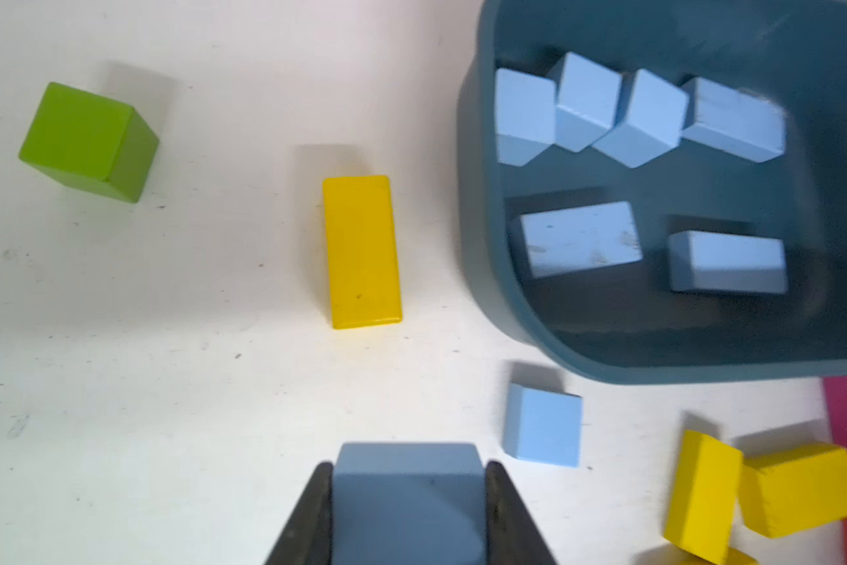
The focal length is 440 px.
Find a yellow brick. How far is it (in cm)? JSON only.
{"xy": [707, 474], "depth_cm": 21.0}
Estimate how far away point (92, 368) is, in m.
0.172
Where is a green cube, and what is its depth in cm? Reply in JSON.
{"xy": [91, 144], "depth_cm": 15.9}
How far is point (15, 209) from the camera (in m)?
0.176
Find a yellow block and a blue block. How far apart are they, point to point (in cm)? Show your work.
Yellow block: at (364, 287), depth ≈ 17.2 cm
Blue block: at (408, 491), depth ≈ 8.0 cm
Offset in the image plane ≈ 3.1 cm
Depth offset = 17.2 − 8.0 = 9.2 cm
Total distance = √(offset in the image plane² + depth offset²) = √(3.1² + 9.2²) = 9.7 cm
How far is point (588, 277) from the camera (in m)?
0.225
